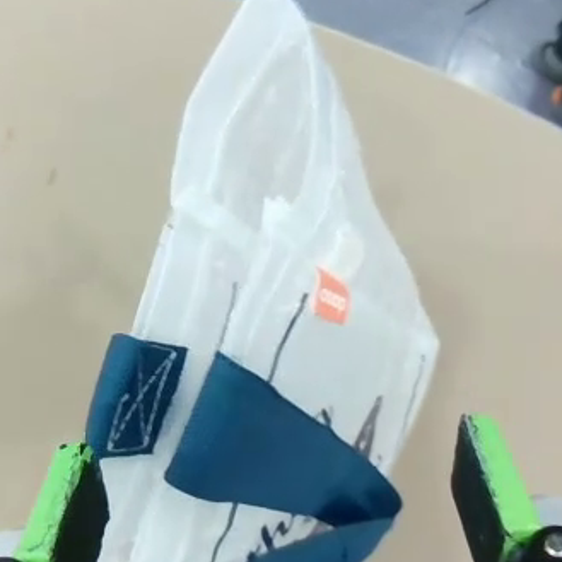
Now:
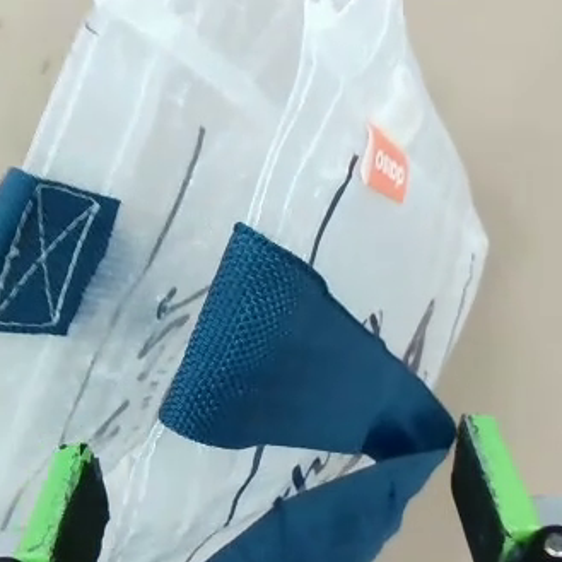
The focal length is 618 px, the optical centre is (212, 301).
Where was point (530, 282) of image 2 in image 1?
[477, 376]
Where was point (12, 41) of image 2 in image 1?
[21, 152]
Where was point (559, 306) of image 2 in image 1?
[504, 397]
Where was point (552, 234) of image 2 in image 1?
[497, 334]
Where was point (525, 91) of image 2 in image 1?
[474, 208]
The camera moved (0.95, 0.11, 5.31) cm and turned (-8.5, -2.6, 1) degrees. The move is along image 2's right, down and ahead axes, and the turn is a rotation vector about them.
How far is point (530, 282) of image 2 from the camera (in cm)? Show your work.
Same point in image 1: (477, 376)
Lens distortion: too large to triangulate
Estimated depth ≈ 34.9 cm
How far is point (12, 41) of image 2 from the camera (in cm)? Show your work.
Same point in image 1: (21, 152)
Lens distortion: too large to triangulate
Estimated depth ≈ 41.7 cm
